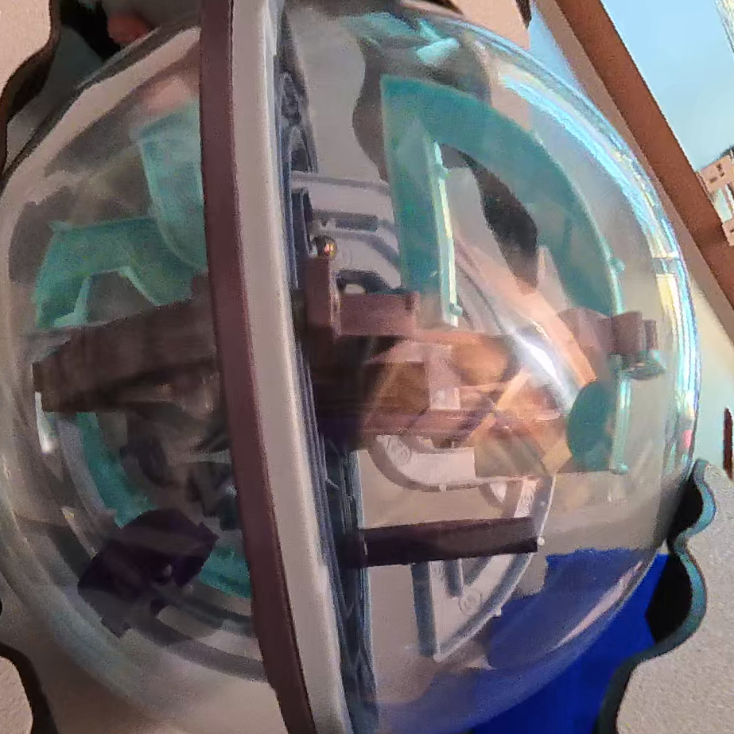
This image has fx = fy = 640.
The point at [368, 246] to the point at [651, 23], how far?
A. 0.346 meters B. 0.742 meters C. 0.161 meters D. 1.593 meters
Answer: B
Distance of the point at [368, 246] from the lens?
A. 0.091 meters B. 0.046 meters C. 0.368 meters D. 0.183 meters
Answer: A
Compare the point at [651, 23] with the point at [439, 454]: which one is closer to the camera?
A. the point at [651, 23] B. the point at [439, 454]
Answer: B
Checking: how far is the point at [663, 490] from my camera right now?
A. 0.063 meters B. 0.036 meters C. 0.190 meters D. 0.109 meters
Answer: D
Please report the distance between the lens and the point at [355, 328].
A. 0.382 meters B. 0.085 meters C. 0.181 meters D. 0.808 meters
Answer: B
0.06 meters: is the point at [459, 555] farther than that from the camera?
A. No B. Yes
Answer: B
